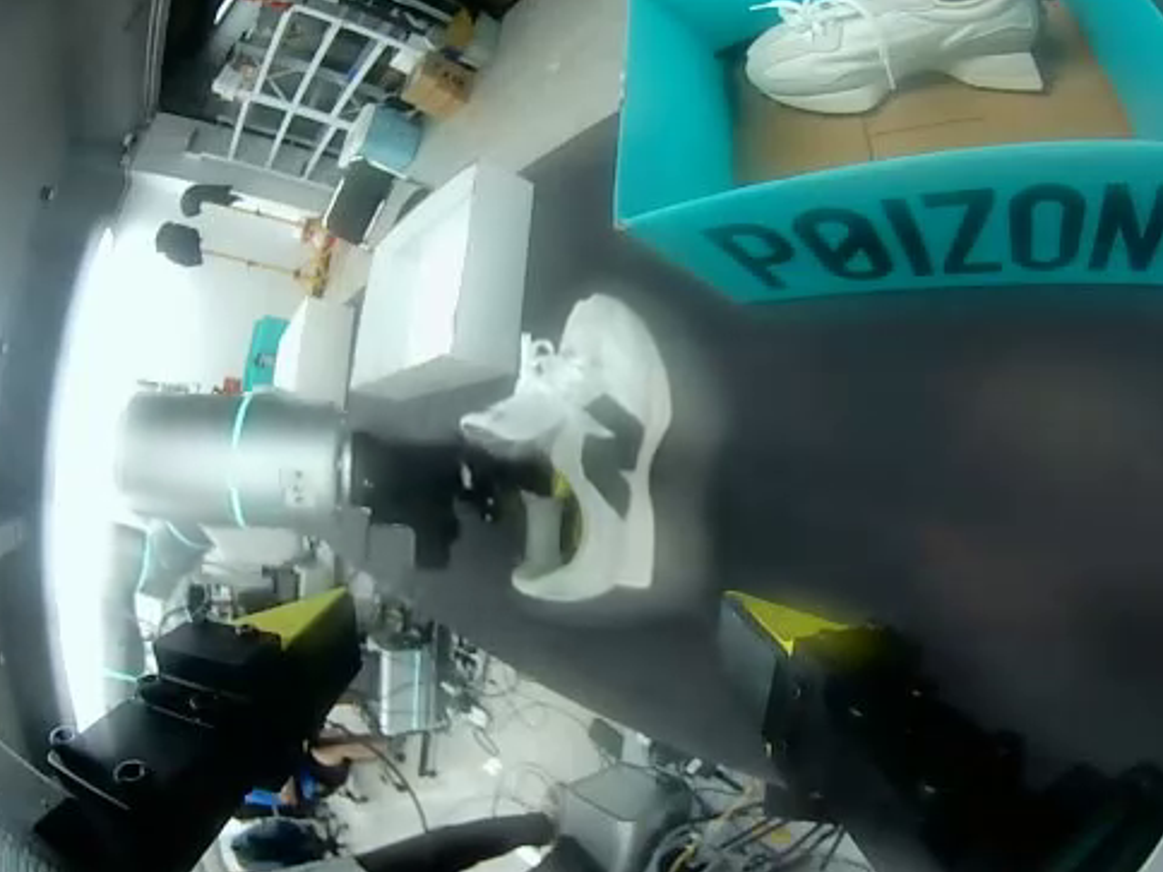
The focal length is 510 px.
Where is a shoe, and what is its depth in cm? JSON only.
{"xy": [589, 404], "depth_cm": 43.6}
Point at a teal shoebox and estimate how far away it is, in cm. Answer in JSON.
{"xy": [921, 200], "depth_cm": 18.9}
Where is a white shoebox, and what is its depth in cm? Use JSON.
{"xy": [419, 315], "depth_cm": 87.1}
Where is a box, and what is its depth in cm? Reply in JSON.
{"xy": [440, 87], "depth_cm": 268.9}
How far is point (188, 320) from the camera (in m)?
3.591
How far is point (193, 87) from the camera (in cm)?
329.0
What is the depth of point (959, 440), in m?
0.254
